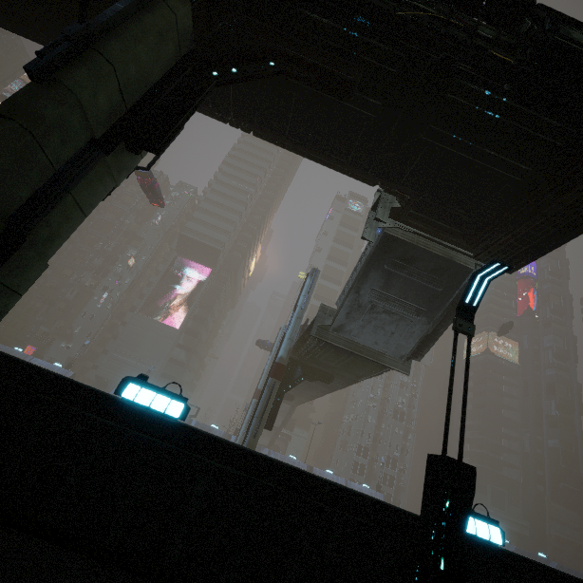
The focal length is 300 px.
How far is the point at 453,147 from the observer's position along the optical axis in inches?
343

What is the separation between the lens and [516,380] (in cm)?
7183

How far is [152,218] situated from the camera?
6853cm

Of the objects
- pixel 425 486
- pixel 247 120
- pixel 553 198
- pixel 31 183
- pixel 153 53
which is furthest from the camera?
pixel 247 120

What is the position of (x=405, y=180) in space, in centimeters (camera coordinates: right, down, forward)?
(384, -370, 1015)

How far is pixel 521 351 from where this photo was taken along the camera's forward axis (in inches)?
2958

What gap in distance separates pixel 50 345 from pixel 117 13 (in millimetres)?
65913

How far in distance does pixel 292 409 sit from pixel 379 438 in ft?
88.0

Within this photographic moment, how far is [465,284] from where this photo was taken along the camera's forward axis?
13.1 meters

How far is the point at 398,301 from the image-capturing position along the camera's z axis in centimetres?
1429

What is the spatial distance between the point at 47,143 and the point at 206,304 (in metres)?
61.8

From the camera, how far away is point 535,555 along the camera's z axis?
1520 inches

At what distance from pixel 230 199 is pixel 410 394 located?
194ft

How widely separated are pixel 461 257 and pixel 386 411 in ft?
192

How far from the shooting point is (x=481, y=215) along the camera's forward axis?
10.2 metres

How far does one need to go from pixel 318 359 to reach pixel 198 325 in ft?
154

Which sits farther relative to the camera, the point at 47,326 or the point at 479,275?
the point at 47,326

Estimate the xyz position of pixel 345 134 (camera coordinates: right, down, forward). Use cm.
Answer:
(169, -491, 951)

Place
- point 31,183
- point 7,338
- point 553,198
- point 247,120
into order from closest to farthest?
1. point 31,183
2. point 553,198
3. point 247,120
4. point 7,338

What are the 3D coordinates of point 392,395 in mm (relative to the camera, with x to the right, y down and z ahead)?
(21833, 22426, 65001)

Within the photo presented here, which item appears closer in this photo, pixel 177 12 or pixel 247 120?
pixel 177 12

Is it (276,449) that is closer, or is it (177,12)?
(177,12)

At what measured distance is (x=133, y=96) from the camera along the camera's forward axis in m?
5.71
